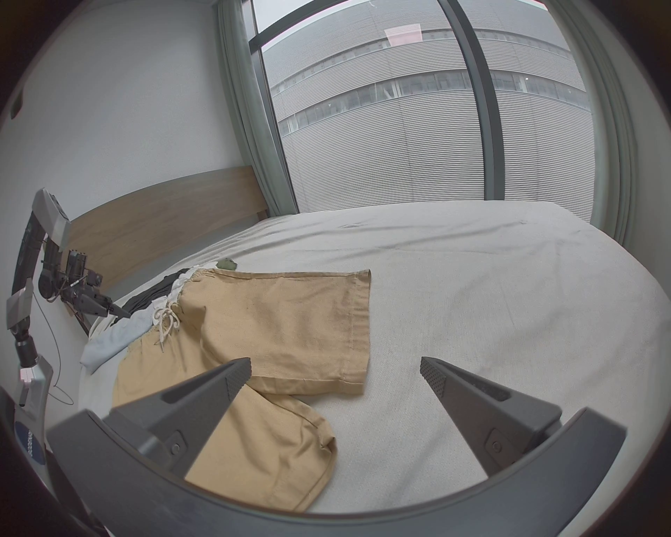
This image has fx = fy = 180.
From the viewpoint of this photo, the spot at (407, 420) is 11.4 cm away.
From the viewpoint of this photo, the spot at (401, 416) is 11.9 cm away.
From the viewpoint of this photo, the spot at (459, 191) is 83.2 cm away.
